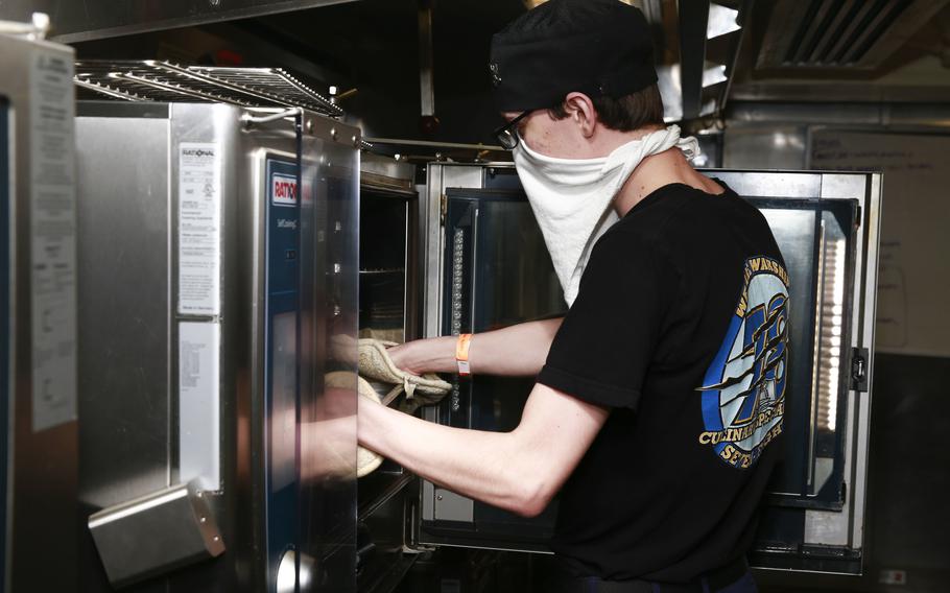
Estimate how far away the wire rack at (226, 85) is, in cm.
109.9
